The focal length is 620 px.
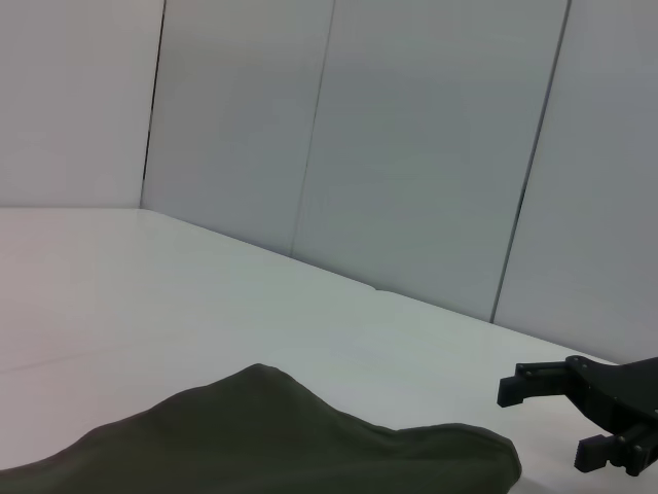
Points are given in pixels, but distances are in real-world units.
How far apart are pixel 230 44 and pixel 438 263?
20.97 inches

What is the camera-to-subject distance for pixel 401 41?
932mm

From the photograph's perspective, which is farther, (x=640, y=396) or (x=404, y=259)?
(x=404, y=259)

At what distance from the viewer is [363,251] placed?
3.285ft

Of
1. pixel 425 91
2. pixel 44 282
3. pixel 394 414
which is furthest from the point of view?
pixel 425 91

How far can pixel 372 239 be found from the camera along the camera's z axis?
0.990 metres

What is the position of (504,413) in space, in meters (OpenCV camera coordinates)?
(0.168, 0.150, 0.582)

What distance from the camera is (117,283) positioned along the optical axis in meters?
0.762

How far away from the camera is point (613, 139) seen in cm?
79.6

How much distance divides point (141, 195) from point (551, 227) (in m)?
0.785

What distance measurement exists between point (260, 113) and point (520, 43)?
44.3cm

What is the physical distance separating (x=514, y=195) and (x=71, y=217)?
0.713m

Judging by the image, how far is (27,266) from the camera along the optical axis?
2.519 feet

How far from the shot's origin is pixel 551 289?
2.795 feet

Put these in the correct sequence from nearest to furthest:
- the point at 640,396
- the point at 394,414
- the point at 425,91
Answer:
the point at 640,396 → the point at 394,414 → the point at 425,91

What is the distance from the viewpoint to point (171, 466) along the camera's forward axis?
400mm

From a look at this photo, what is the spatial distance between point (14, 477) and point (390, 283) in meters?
0.680

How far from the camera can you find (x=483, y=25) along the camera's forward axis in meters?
0.866

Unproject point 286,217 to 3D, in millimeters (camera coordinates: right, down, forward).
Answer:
(-62, -57, 1076)

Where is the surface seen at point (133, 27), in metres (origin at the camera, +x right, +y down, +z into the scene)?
(-0.339, -0.402, 1.136)

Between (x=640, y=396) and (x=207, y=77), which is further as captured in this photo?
(x=207, y=77)

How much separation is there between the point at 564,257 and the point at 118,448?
636 mm
